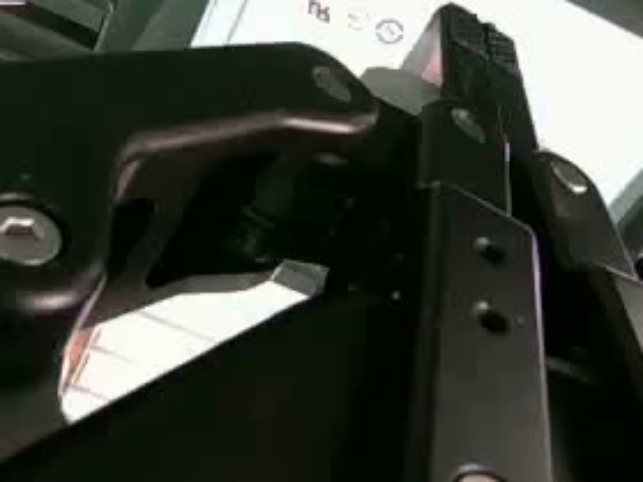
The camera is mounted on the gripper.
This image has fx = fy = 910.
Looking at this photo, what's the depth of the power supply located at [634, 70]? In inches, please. The power supply located at [634, 70] sits about 8.2 inches away.
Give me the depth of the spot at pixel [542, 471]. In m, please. About 0.070 meters from the camera.
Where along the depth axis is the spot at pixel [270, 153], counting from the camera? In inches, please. Estimated at 4.1 inches.
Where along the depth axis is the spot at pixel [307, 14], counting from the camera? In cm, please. About 21.0 centimeters from the camera.
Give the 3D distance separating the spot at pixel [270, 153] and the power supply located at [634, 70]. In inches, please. Straight line: 5.3 inches.
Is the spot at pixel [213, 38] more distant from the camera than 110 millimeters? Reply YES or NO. YES.
